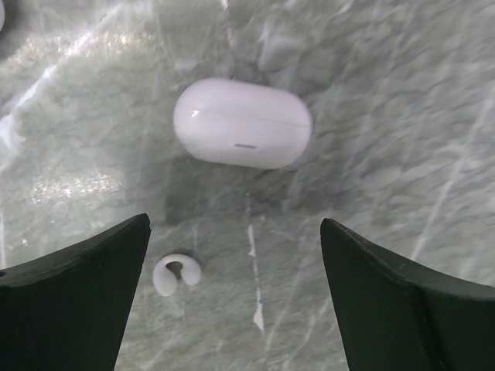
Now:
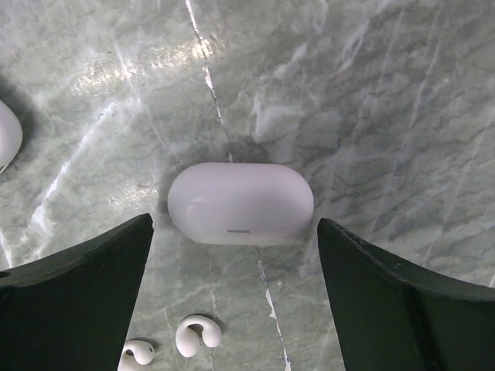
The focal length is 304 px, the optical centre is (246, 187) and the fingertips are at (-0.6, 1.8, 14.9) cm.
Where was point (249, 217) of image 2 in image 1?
[258, 131]
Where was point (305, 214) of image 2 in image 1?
[304, 136]
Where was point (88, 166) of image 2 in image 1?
[79, 73]
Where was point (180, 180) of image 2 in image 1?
[190, 92]
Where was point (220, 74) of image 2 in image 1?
out of view
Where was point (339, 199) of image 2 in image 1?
[325, 135]
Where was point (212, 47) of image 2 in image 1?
out of view
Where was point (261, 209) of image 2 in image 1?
[269, 125]
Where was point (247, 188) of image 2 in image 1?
[257, 104]
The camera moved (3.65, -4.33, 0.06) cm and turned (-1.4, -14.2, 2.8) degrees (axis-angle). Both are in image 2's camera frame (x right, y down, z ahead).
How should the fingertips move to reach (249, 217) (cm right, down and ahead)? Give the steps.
Same point in image 1: (258, 131)
Lens distortion: small
Without the rotation = (258, 131) rotated by (1.4, 14.2, -2.8) degrees = (333, 118)
Parallax in y = 118 - 217 = -99 px
Pixels from centre = 118 - 187 = -69 px
Depth = (focal length * move down - pixels from centre * move ahead) / parallax = (304 * (-4.33) - (-69) * 0.06) / (-99) = (-1316.32 - (-4.14)) / (-99) = -1312.18 / (-99) = 13.3 cm
Right of the camera = (x - centre x) * depth / focal length = (249 - 246) * 13.3 / 304 = 0.1 cm
Down from the camera = (y - centre y) * depth / focal length = (217 - 187) * 13.3 / 304 = 1.3 cm
From the fingertips = (right, down, depth) - fingertips = (0.1, 1.3, 13.3) - (-0.6, 1.8, 14.9) = (0.7, -0.5, -1.6) cm
Would the fingertips close on that exact spot? maybe
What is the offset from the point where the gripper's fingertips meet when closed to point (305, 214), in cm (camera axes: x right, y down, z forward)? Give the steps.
Same point in image 1: (304, 136)
Lens distortion: small
Without the rotation = (304, 136) rotated by (1.4, 14.2, -2.8) degrees = (385, 119)
Parallax in y = 119 - 214 = -95 px
Pixels from centre = 119 - 187 = -68 px
Depth = (focal length * move down - pixels from centre * move ahead) / parallax = (304 * (-4.33) - (-68) * 0.06) / (-95) = (-1316.32 - (-4.08)) / (-95) = -1312.24 / (-95) = 13.8 cm
Right of the camera = (x - centre x) * depth / focal length = (305 - 246) * 13.8 / 304 = 2.7 cm
Down from the camera = (y - centre y) * depth / focal length = (214 - 187) * 13.8 / 304 = 1.2 cm
From the fingertips = (right, down, depth) - fingertips = (2.7, 1.2, 13.8) - (-0.6, 1.8, 14.9) = (3.3, -0.6, -1.1) cm
Would the fingertips close on that exact spot? maybe
